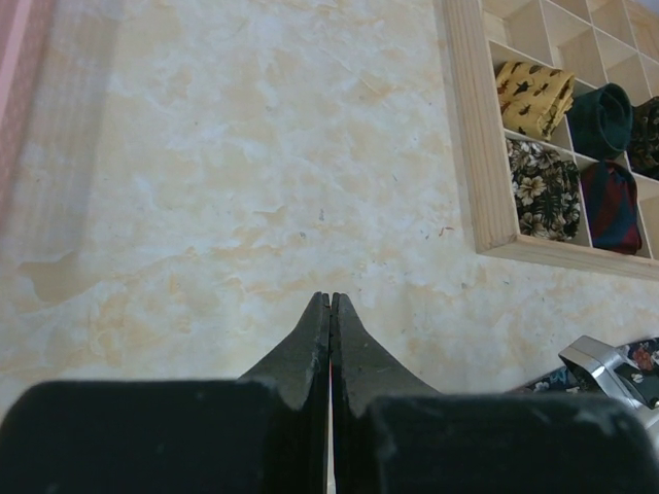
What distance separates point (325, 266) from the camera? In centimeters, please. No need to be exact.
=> ~35 cm
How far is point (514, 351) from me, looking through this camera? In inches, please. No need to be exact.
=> ~17 in
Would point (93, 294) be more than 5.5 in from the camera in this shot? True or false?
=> true
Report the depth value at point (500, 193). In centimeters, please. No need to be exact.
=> ~41 cm
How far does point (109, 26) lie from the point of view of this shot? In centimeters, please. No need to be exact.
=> ~32 cm
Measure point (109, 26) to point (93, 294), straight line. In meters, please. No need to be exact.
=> ~0.20 m
